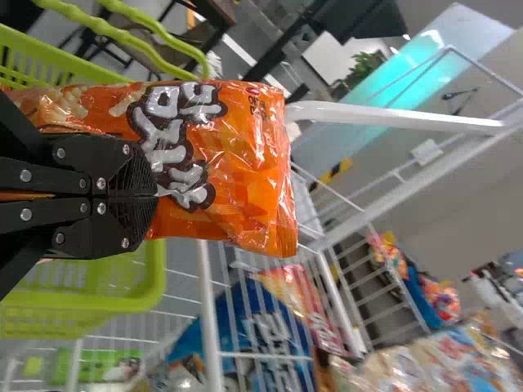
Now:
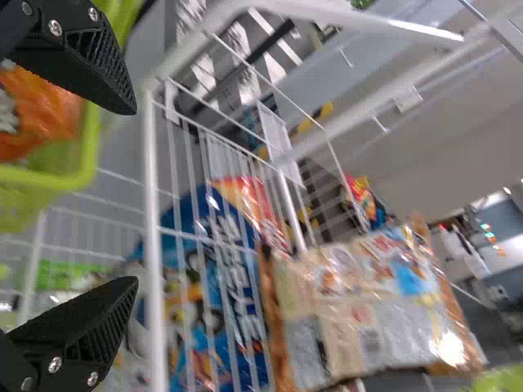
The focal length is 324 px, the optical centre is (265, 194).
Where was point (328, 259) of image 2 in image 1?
[392, 369]
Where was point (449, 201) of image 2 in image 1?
[481, 253]
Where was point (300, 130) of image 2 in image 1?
[319, 186]
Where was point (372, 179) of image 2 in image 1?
[398, 234]
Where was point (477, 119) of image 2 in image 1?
[502, 171]
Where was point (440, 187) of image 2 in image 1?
[470, 239]
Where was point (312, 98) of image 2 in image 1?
[330, 155]
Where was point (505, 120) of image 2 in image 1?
out of view
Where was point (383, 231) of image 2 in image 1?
[448, 333]
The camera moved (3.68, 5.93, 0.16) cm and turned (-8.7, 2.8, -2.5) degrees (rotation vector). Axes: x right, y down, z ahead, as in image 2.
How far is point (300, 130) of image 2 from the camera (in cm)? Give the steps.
In image 1: (319, 186)
Lens distortion: small
Corrected for the turn = (319, 186) rotated by (8.7, -2.8, 2.5) degrees = (305, 138)
Parallax in y = 138 - 130 = 8 px, too small to triangulate
Depth by eye ≈ 215.2 cm
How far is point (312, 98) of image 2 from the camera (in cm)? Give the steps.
In image 1: (330, 155)
Lens distortion: small
Corrected for the turn = (330, 155) rotated by (8.7, -2.8, 2.5) degrees = (318, 107)
Parallax in y = 107 - 98 = 9 px, too small to triangulate
Depth by eye ≈ 202.2 cm
